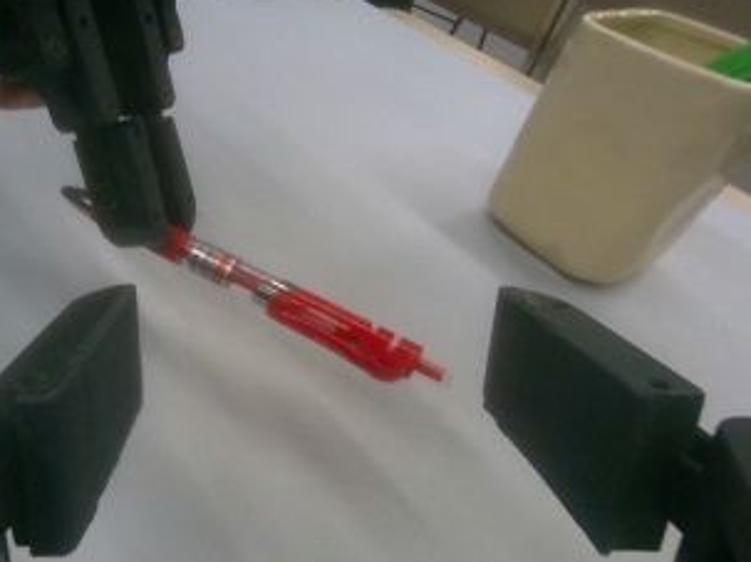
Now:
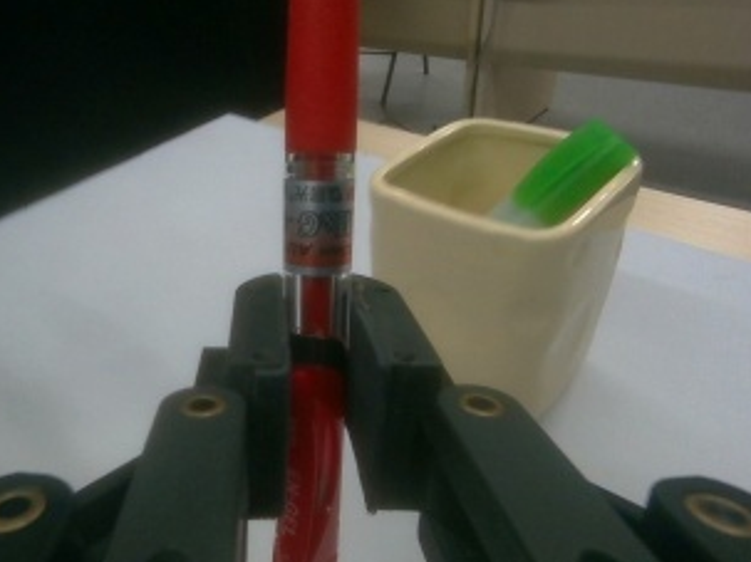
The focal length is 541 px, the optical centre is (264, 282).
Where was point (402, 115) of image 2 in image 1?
hidden
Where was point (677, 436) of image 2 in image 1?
[722, 328]
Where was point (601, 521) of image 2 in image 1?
on the gripper
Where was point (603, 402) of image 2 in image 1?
[667, 291]
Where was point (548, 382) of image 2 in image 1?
[650, 246]
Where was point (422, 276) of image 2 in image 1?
[596, 115]
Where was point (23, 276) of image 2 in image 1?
hidden
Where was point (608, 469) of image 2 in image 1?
[666, 331]
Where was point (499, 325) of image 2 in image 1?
[652, 170]
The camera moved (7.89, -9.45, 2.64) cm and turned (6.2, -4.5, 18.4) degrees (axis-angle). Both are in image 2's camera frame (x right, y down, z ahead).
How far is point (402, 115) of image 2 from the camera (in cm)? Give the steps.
Match in image 1: hidden, so can't triangulate
Depth by eye ≈ 209.2 cm
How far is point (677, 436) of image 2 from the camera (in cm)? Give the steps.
Match in image 1: (722, 328)
Lens distortion: small
Corrected for the turn = (722, 328) rotated by (-6.2, 4.5, -18.4) degrees = (800, 226)
Parallax in y = 226 - 436 = -210 px
Pixels from centre = 226 - 282 = -56 px
Depth = (focal length × move down - pixels from centre × move ahead) / parallax = (541 × (-9.45) - (-56) × 2.64) / (-210) = (-5112.45 - (-147.84)) / (-210) = -4964.61 / (-210) = 23.6 cm
